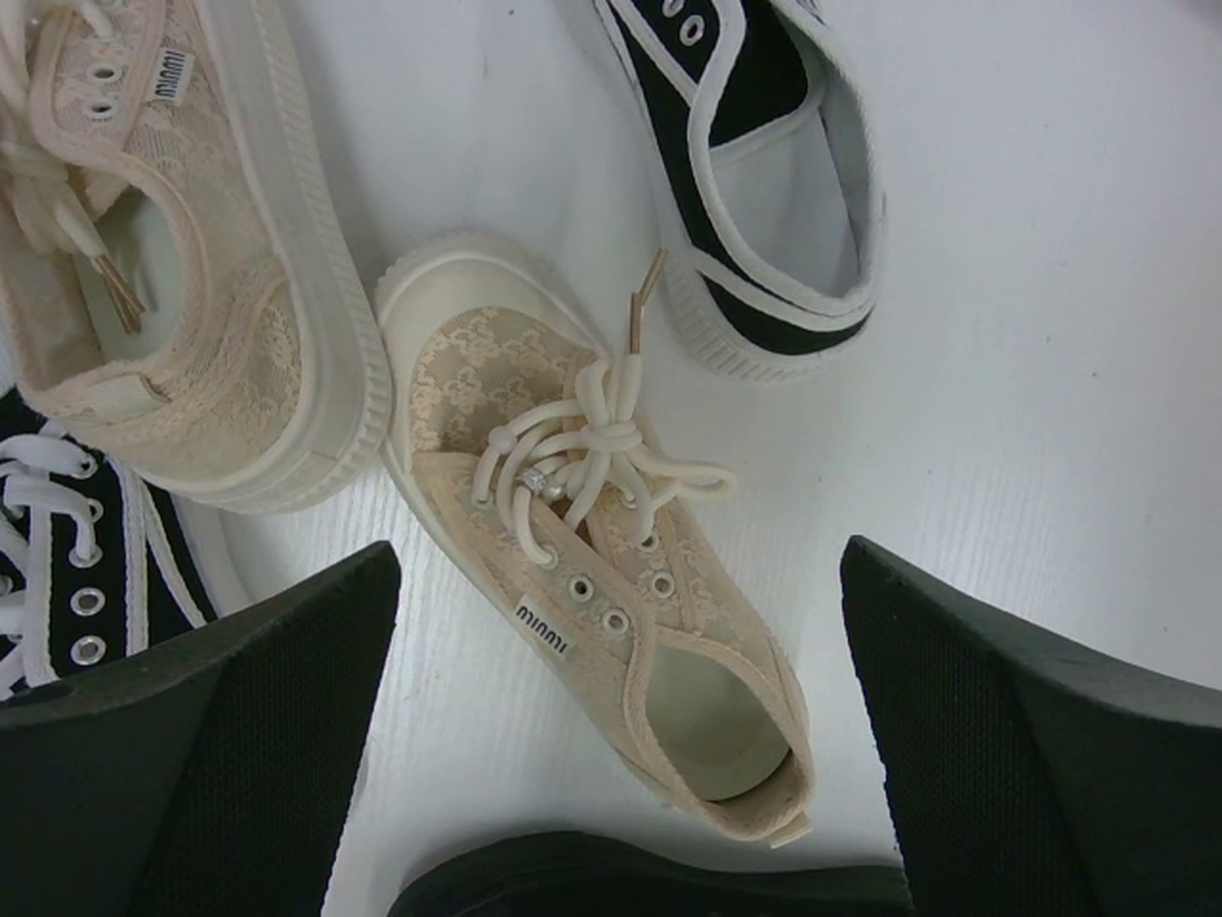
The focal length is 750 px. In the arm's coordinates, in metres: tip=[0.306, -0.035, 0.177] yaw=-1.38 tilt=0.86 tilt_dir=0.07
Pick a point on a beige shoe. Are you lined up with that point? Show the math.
Beige shoe: at (524, 463)
Going straight down, the gripper lands at: (576, 509)
Offset right in the picture ≈ -0.016 m
Offset up in the picture ≈ 0.015 m
Picture right, in the arm's axes = (cos(yaw), sin(yaw)) = (cos(-1.38), sin(-1.38)) = (0.190, -0.982)
Picture up, in the arm's axes = (-sin(yaw), cos(yaw)) = (0.982, 0.190)
Move = offset right × picture right + offset up × picture up = -0.016 × (0.190, -0.982) + 0.015 × (0.982, 0.190) = (0.012, 0.019) m
Target = tip + move = (0.306, -0.035) + (0.012, 0.019) = (0.318, -0.016) m
Distance to move = √(0.012² + 0.019²) = 0.022 m
Lined up (within 0.02 m)? 0.022 ≥ 0.02, so no
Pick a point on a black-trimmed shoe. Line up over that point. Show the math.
Black-trimmed shoe: at (757, 128)
Going straight down, the gripper lands at: (576, 509)
Offset right in the picture ≈ 0.069 m
Offset up in the picture ≈ 0.137 m
Picture right, in the arm's axes = (cos(yaw), sin(yaw)) = (cos(-1.38), sin(-1.38)) = (0.190, -0.982)
Picture up, in the arm's axes = (-sin(yaw), cos(yaw)) = (0.982, 0.190)
Move = offset right × picture right + offset up × picture up = 0.069 × (0.190, -0.982) + 0.137 × (0.982, 0.190) = (0.148, -0.042) m
Target = tip + move = (0.306, -0.035) + (0.148, -0.042) = (0.454, -0.077) m
Distance to move = √(0.148² + (-0.042)²) = 0.154 m
Already lined up (within 0.02 m)? 0.154 ≥ 0.02, so no
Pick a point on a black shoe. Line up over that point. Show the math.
Black shoe: at (566, 874)
Going straight down, the gripper lands at: (576, 509)
Offset right in the picture ≈ -0.002 m
Offset up in the picture ≈ -0.152 m
Picture right, in the arm's axes = (cos(yaw), sin(yaw)) = (cos(-1.38), sin(-1.38)) = (0.190, -0.982)
Picture up, in the arm's axes = (-sin(yaw), cos(yaw)) = (0.982, 0.190)
Move = offset right × picture right + offset up × picture up = -0.002 × (0.190, -0.982) + (-0.152) × (0.982, 0.190) = (-0.150, -0.027) m
Target = tip + move = (0.306, -0.035) + (-0.150, -0.027) = (0.156, -0.062) m
Distance to move = √((-0.150)² + (-0.027)²) = 0.152 m
Already lined up (within 0.02 m)? 0.152 ≥ 0.02, so no
